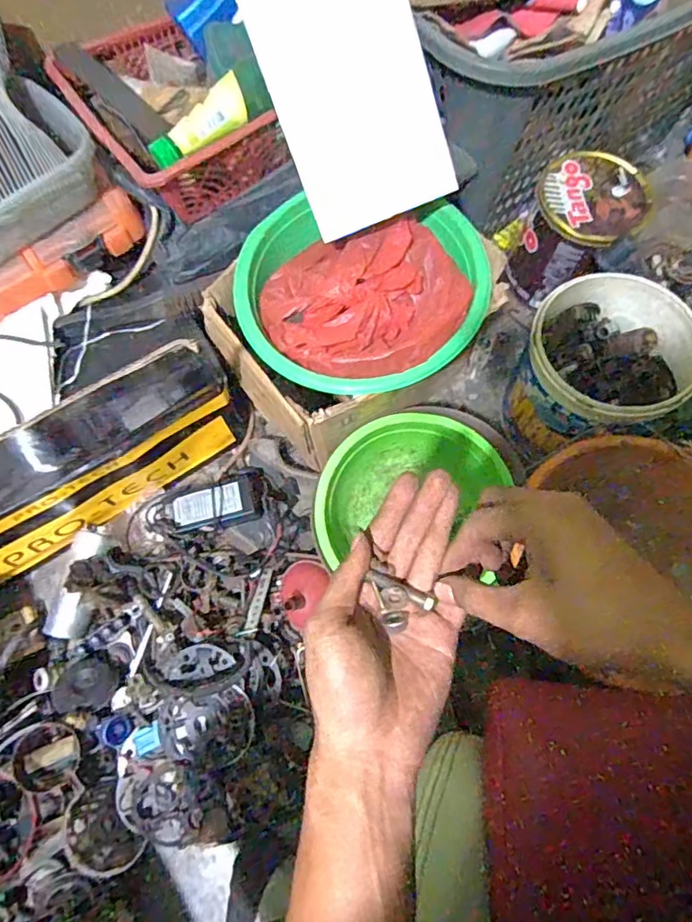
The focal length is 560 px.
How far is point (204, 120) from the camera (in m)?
0.540
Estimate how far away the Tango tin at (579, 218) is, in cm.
77.5
